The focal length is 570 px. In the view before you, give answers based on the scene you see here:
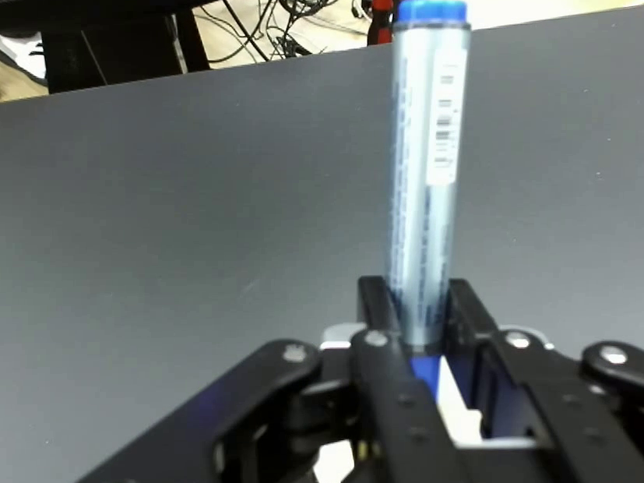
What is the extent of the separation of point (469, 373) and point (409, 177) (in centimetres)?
5.2

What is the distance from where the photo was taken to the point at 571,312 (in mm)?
316

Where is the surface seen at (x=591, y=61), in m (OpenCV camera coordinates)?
(0.194, -0.129, 0.416)

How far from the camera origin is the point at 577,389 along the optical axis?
4.02 inches

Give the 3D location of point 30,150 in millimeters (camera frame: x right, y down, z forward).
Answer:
(-199, -62, 389)

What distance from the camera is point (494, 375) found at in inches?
4.94

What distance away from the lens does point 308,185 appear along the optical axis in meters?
0.366

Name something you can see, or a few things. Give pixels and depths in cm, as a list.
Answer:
- pen [427,163]: 14.7 cm

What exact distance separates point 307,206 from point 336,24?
1302mm

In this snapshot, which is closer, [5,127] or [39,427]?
[39,427]

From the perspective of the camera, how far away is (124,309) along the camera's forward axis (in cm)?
32.4

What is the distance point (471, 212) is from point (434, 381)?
203 mm

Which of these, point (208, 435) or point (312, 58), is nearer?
point (208, 435)

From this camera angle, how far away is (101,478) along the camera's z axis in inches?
3.34

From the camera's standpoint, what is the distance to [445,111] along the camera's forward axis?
5.65 inches

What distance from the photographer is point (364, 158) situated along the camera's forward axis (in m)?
0.376

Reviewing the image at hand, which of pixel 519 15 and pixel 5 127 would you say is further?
pixel 519 15

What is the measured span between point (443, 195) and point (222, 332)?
0.196 meters
